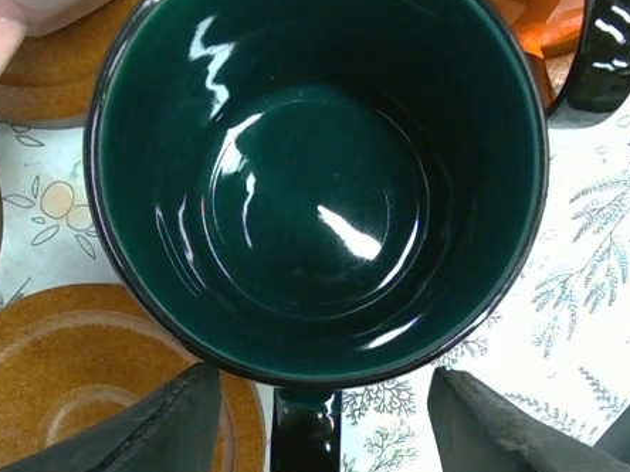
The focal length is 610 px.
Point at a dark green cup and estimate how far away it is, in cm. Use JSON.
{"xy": [315, 138], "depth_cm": 14.3}
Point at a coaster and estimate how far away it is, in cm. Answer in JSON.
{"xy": [68, 353], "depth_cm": 19.8}
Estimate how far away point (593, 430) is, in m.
0.215
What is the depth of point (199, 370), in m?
0.133
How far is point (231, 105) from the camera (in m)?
0.137
